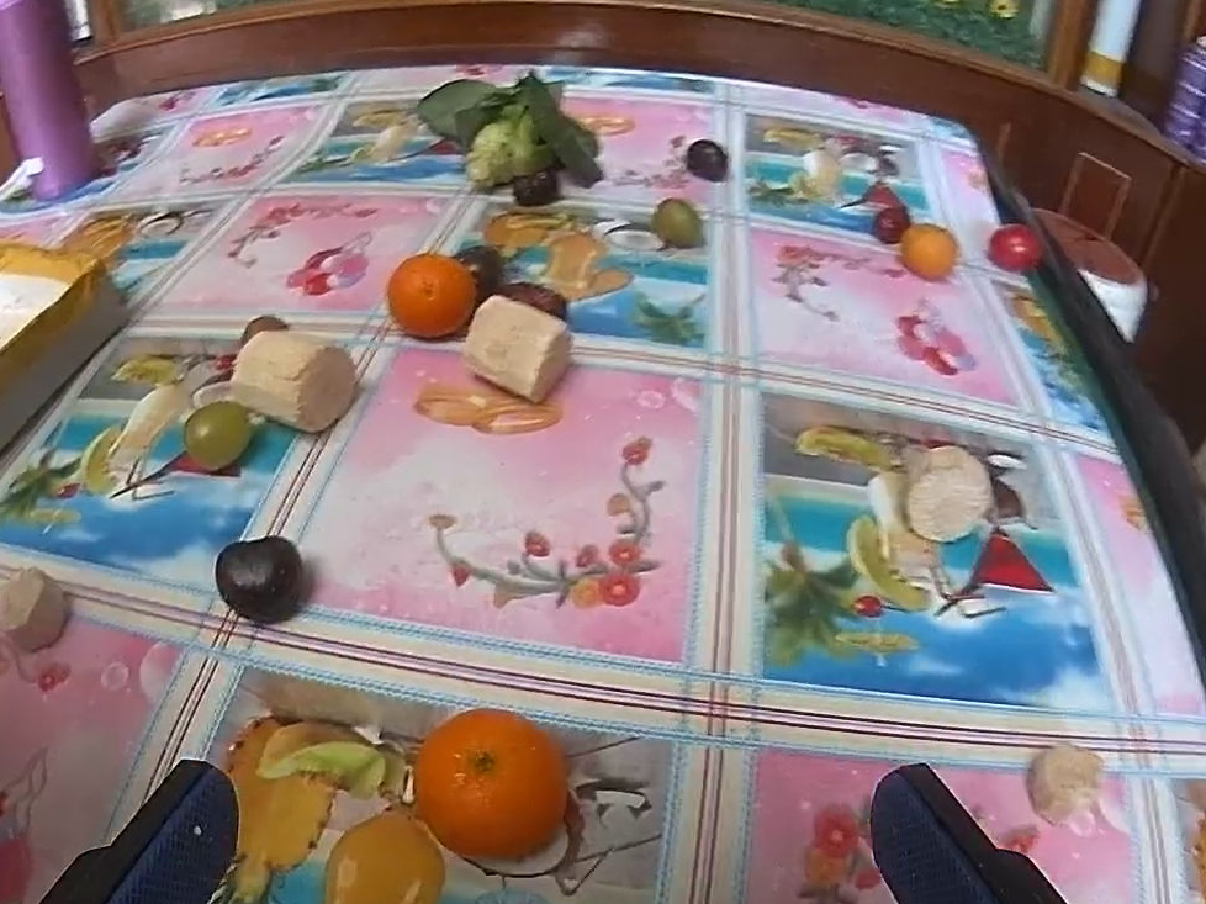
Is the leafy custard apple or the green fruit the nearer one? -> the green fruit
Would you say the orange is wider than 0.017 meters? Return a boolean. -> true
What's the 3D distance the green fruit at (217, 435) to the leafy custard apple at (511, 133)? -> 0.256 meters
